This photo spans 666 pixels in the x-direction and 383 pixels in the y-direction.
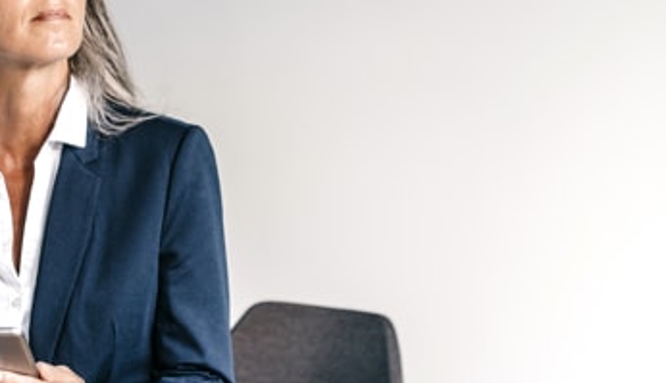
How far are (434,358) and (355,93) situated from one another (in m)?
0.92

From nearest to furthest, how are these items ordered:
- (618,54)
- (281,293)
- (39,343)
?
(39,343) < (618,54) < (281,293)

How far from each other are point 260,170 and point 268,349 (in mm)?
1891

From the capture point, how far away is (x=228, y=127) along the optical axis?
4667mm

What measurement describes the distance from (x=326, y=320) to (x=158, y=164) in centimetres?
106

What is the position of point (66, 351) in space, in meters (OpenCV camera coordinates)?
(-0.34, 0.20, 1.64)

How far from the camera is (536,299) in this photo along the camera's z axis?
387cm

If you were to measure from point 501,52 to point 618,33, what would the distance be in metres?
0.40

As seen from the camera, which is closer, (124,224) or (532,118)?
(124,224)

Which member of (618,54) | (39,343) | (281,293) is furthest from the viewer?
(281,293)

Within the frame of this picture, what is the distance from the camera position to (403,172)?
13.7ft

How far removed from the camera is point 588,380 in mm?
3761

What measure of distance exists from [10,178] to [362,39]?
261 cm

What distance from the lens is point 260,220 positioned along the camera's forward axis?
4.57 m

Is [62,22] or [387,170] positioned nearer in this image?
[62,22]

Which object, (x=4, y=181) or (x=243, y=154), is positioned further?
(x=243, y=154)

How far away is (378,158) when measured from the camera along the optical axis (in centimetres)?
423

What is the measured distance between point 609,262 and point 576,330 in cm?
23

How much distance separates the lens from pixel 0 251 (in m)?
1.69

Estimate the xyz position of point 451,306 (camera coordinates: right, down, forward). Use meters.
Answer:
(0.38, 0.37, 4.06)

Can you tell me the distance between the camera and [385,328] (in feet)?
8.51

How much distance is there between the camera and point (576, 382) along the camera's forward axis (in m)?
3.79

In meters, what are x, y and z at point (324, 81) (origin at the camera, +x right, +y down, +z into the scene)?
(-0.03, -0.37, 4.37)
